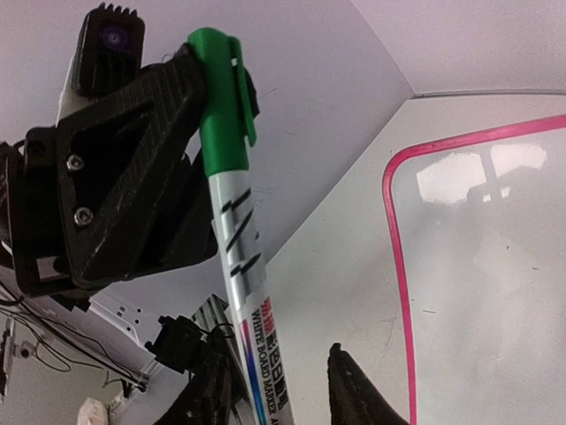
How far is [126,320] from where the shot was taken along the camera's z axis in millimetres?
405

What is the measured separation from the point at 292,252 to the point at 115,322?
0.38 meters

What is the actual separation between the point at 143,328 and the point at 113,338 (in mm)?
302

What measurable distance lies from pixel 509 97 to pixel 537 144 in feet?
1.70

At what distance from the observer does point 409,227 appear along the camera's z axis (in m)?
0.17

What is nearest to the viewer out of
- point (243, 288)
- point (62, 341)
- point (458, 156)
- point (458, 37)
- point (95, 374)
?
point (243, 288)

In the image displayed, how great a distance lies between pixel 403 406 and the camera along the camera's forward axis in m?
0.27

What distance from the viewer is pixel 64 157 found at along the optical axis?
0.306 feet

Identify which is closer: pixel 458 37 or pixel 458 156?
pixel 458 156

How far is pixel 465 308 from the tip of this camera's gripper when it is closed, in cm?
11.6

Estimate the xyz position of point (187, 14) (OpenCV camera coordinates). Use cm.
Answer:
(-18.1, -40.1, 50.9)

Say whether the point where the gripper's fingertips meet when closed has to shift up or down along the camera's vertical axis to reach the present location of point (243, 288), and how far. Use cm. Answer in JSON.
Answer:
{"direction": "up", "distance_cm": 3.4}

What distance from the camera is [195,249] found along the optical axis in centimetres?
11.9

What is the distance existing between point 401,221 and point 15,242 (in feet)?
0.63

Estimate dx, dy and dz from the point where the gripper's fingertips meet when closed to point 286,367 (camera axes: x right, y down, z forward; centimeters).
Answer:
(1.4, 18.8, 33.8)

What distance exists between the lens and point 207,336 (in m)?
0.54

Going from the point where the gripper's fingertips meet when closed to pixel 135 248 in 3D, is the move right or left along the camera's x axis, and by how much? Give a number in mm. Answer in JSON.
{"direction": "left", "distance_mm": 47}

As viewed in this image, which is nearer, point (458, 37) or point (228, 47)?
point (228, 47)

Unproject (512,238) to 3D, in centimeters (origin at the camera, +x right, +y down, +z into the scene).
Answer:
(11.3, 1.2, 11.6)

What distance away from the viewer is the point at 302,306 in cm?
50.6

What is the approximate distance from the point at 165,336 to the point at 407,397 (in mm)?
351

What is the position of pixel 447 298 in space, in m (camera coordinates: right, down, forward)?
(0.099, 0.050, 0.153)

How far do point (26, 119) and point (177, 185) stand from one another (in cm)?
59.7

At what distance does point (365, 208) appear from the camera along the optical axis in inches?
22.21

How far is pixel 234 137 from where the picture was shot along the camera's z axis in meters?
0.07

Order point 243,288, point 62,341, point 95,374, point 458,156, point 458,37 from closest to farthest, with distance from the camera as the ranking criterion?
point 243,288, point 458,156, point 458,37, point 62,341, point 95,374
